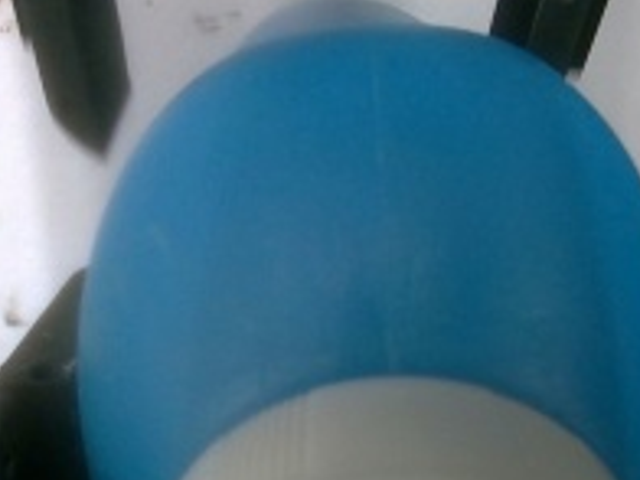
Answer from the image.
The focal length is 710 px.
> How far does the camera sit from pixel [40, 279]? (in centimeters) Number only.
27.9
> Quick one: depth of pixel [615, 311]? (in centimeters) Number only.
7.3
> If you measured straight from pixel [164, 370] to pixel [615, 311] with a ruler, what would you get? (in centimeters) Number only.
4.6
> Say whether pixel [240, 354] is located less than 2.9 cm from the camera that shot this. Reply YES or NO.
NO
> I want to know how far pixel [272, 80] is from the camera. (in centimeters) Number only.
7.7
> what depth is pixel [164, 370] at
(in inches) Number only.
2.8
